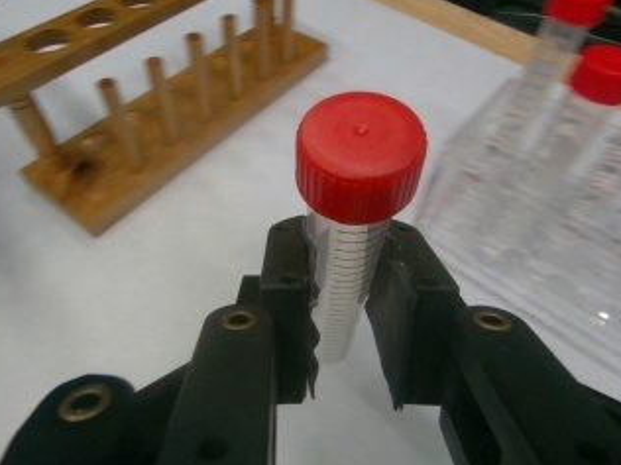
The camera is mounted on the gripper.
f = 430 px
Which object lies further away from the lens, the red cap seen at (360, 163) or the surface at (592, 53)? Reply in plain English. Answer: I'd go with the surface at (592, 53).
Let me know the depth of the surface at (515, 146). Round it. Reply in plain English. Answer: Roughly 20 centimeters.
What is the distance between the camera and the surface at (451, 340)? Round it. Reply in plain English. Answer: The camera is 7 centimeters from the surface at (451, 340).
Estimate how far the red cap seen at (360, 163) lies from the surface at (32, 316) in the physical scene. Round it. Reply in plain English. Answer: Roughly 22 centimeters.
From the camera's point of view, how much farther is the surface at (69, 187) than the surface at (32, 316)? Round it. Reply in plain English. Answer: The surface at (69, 187) sits 3 centimeters further back.
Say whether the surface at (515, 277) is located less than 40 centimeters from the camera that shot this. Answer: Yep
